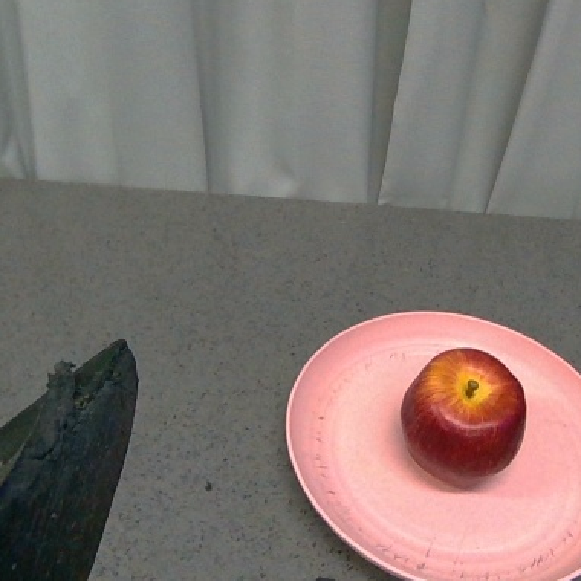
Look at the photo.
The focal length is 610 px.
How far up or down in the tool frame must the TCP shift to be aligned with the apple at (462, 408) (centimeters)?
In gripper coordinates, the vertical correction needed to align with the apple at (462, 408) is 20.1 centimeters down.

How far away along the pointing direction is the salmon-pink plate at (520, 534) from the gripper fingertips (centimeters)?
15.6 centimeters from the fingertips.

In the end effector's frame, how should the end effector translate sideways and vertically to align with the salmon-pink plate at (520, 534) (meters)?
To line the gripper up with the salmon-pink plate at (520, 534) in its own frame, it should move 0.109 meters to the right and 0.271 meters down.

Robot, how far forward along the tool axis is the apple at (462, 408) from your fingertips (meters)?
Close to 0.192 meters.

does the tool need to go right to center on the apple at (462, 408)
Yep.

